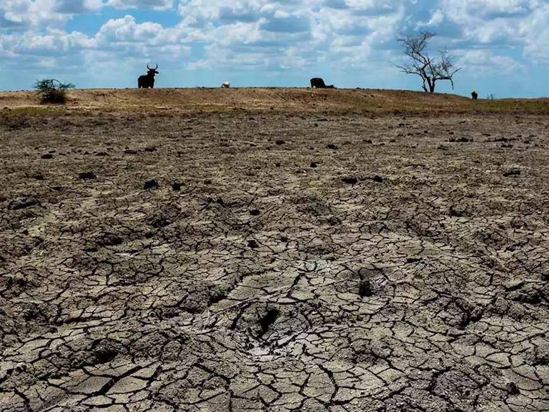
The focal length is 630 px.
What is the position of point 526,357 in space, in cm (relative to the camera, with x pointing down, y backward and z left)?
(87, -354, -144)

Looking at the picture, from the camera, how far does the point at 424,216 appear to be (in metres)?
6.05

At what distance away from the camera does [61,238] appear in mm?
5544

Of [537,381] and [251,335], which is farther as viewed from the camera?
[251,335]

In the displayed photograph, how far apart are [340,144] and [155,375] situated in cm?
888

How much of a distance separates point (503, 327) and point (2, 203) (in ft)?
16.9

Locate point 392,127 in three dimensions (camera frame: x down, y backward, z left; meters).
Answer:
(-2.01, -16.09, -3.03)

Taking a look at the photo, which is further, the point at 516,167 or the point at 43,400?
the point at 516,167

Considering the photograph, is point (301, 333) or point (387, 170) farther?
point (387, 170)

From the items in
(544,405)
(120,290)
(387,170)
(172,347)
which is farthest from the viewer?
(387,170)

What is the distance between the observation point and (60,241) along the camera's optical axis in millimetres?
5481

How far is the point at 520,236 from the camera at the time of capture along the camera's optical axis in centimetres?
545

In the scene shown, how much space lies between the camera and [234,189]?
23.9ft

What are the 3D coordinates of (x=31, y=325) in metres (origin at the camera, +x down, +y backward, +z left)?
(0.75, -4.03, 1.52)

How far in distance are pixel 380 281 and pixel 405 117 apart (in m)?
16.7

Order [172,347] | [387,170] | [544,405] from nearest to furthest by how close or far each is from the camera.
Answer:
1. [544,405]
2. [172,347]
3. [387,170]

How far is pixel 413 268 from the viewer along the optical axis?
4762mm

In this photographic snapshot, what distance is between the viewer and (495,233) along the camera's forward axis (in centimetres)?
551

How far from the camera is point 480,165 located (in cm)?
905

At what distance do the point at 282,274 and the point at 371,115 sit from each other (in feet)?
54.5

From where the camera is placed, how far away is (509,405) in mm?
3102

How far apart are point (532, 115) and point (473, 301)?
21.0 metres

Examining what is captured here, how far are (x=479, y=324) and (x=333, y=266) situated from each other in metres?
1.24
